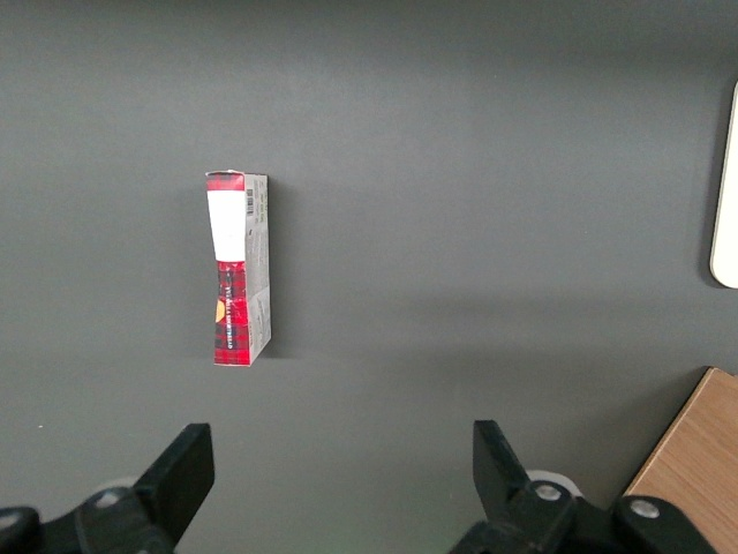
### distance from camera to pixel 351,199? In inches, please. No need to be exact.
Maybe 21 in.

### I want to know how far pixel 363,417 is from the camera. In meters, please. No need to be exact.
Looks like 0.59 m.

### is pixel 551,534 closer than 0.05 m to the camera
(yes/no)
no

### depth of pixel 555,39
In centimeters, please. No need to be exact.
It's roughly 49 cm from the lens.

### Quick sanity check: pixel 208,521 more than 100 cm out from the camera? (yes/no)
no

